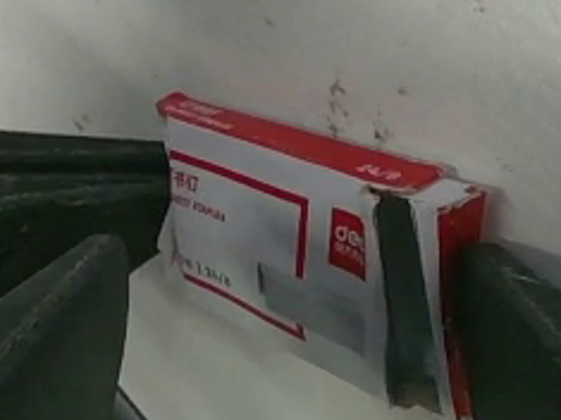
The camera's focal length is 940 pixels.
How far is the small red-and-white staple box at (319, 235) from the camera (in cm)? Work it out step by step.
True size ≈ 3.9 cm
Edges: (290, 344), (346, 141)
Size in pixels = √((346 - 290)² + (344 - 141)²) = 211 px
Distance = focal length × true size / size in pixels = 940 × 3.9 / 211 = 17.4 cm
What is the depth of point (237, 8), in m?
0.179
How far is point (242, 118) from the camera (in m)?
0.181
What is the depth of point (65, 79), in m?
0.231
